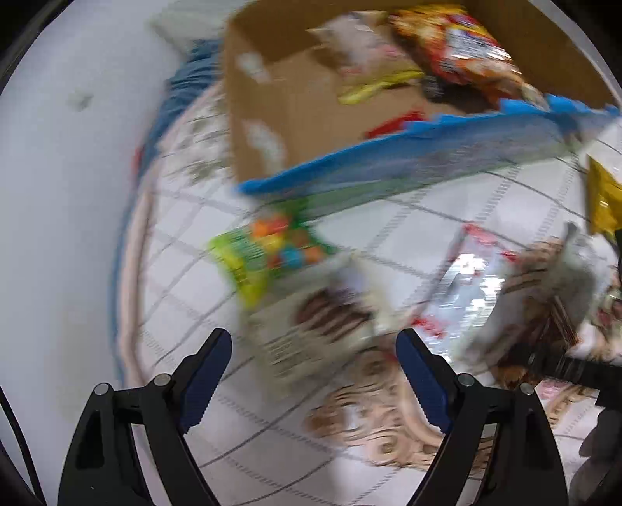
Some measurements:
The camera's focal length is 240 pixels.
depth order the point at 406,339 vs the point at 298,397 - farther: the point at 298,397
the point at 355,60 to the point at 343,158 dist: 0.156 meters
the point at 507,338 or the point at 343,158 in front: the point at 343,158
